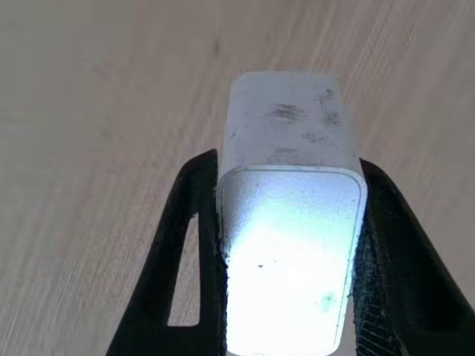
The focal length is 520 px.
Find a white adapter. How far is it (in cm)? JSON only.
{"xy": [291, 181], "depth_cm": 9.8}
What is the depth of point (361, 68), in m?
0.19
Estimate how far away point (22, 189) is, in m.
0.20
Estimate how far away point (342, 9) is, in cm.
18.6
